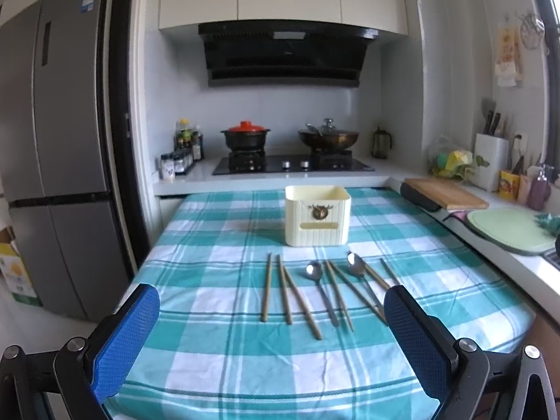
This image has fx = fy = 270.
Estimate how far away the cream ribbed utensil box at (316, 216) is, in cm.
67.1
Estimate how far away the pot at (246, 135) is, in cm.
134.3
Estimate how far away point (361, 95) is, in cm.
152.8
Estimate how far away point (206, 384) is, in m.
0.307
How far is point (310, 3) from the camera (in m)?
0.994
